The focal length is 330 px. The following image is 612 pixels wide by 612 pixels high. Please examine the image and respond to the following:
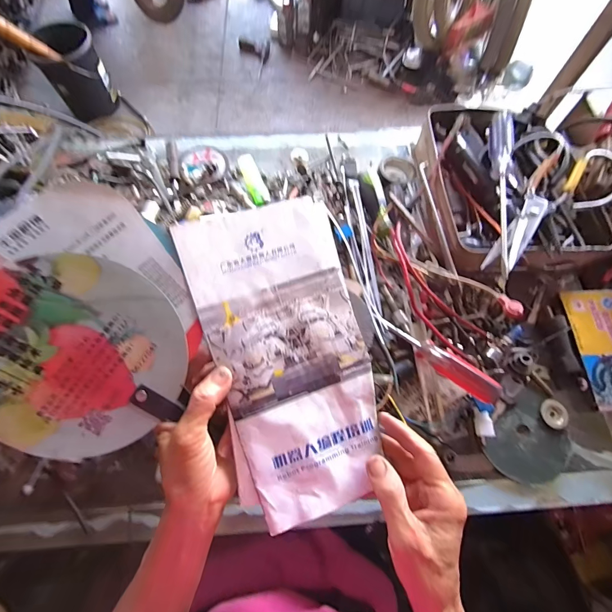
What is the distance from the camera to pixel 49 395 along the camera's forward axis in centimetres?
25.4

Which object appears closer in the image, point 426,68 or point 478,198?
point 478,198

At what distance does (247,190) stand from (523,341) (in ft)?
1.36

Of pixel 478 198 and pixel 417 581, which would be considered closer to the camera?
pixel 417 581

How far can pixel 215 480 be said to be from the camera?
0.27m

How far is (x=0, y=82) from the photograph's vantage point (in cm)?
179.3

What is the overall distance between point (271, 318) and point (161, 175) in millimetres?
333

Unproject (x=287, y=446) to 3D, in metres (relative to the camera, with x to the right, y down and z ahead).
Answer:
(-0.016, 0.120, 0.281)

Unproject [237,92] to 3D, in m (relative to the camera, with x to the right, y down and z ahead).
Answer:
(-0.402, -1.255, 1.936)

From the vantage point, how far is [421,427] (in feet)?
1.19

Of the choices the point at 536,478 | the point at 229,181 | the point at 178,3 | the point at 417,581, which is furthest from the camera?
the point at 178,3

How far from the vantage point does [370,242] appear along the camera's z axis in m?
0.42

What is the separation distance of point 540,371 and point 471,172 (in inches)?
10.26

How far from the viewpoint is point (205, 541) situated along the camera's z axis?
0.28m

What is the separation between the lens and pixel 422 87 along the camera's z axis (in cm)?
208.4

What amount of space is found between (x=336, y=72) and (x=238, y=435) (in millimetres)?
2355

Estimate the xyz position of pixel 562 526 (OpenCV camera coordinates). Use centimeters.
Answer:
(75.2, 64.8, 96.6)

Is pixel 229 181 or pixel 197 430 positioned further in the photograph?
pixel 229 181

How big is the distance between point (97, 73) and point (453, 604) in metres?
2.25

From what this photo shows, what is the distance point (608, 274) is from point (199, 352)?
52.5 cm

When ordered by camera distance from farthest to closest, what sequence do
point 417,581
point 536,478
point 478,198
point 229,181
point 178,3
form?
point 178,3 > point 229,181 > point 478,198 > point 536,478 > point 417,581

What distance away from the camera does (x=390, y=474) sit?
0.885 ft

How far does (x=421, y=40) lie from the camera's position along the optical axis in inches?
78.91
